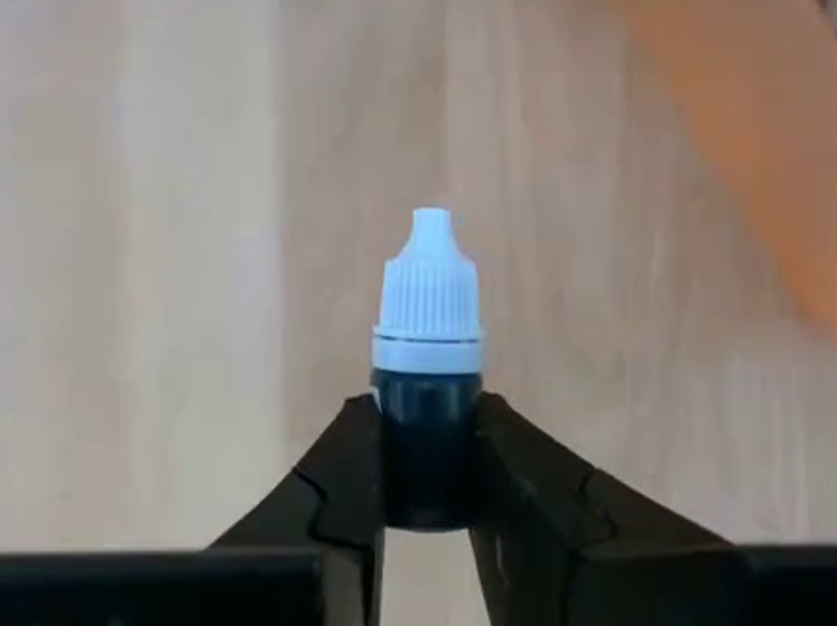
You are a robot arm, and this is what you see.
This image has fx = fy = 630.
> How wide should I open the fingers to get around the white cap in cm?
It's about 1.6 cm across.
> How far into the scene is the white cap, counting from the camera in cm?
Depth: 9.8 cm.
